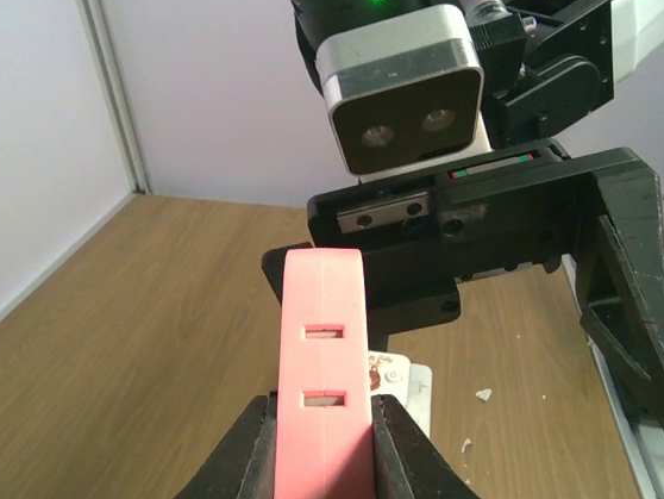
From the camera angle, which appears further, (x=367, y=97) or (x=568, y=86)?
(x=568, y=86)

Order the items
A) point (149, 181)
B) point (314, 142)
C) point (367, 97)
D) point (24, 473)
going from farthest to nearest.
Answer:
point (149, 181), point (314, 142), point (24, 473), point (367, 97)

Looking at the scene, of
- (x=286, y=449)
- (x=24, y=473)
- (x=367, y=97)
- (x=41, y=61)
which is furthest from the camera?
(x=41, y=61)

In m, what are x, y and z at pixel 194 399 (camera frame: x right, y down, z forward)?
(-0.141, 0.154, 0.473)

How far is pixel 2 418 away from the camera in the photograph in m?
0.453

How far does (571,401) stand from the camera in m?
0.469

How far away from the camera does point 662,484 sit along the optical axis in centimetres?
40.1

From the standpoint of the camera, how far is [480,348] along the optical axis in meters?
0.530

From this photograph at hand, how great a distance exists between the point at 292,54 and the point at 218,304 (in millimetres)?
387

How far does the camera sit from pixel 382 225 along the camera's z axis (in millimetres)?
187

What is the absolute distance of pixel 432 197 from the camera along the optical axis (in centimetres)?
17.4

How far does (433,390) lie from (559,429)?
122 millimetres

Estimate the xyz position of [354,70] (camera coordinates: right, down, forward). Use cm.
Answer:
(0.6, -4.7, 12.5)

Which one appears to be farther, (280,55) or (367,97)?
(280,55)

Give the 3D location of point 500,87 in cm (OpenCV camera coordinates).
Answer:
(5.2, -5.0, 14.6)

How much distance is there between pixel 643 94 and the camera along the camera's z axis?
65.6cm

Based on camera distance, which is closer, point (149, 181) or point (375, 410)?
point (375, 410)

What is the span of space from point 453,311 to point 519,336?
380 millimetres

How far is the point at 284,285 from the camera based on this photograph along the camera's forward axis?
0.305 feet

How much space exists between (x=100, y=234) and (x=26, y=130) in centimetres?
18.5

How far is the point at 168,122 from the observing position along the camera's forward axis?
80.9 cm

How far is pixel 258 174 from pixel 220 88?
0.156 m

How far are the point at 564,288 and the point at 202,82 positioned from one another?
2.041ft
